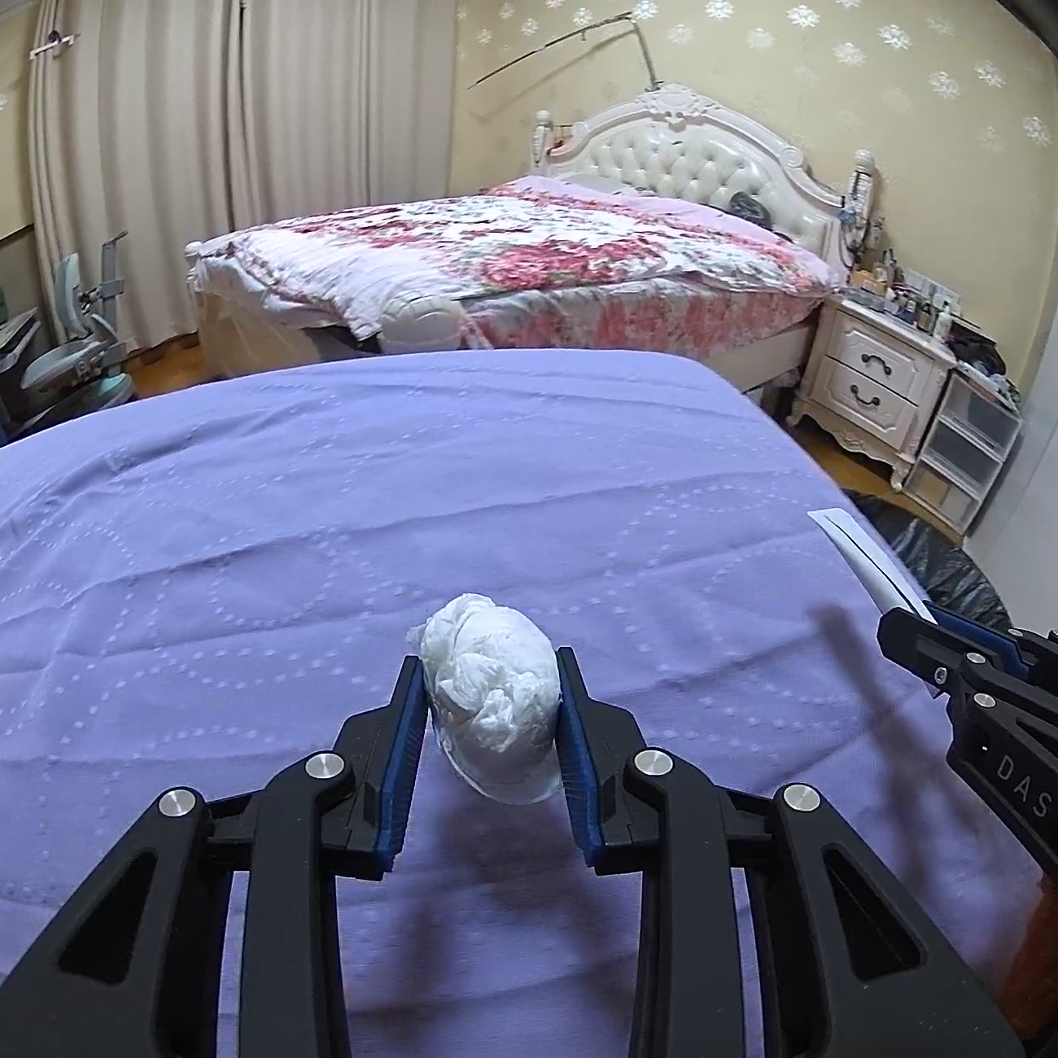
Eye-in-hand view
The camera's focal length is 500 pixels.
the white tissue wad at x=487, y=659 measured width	29 millimetres
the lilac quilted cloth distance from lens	189 millimetres
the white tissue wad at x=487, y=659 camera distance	103 millimetres
